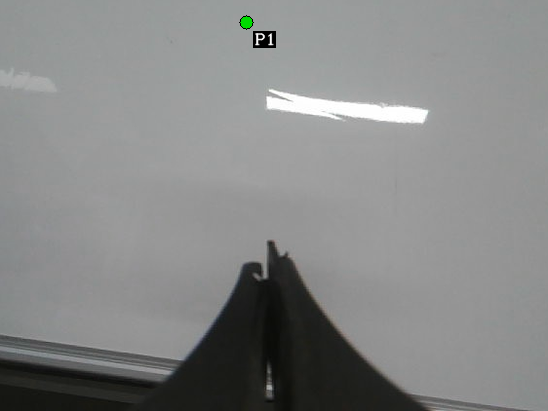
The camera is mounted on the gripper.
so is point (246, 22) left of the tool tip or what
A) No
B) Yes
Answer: B
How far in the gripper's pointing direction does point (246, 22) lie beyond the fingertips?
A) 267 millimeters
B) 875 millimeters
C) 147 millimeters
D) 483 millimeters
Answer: A
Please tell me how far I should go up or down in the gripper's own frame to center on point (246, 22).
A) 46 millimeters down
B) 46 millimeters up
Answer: B
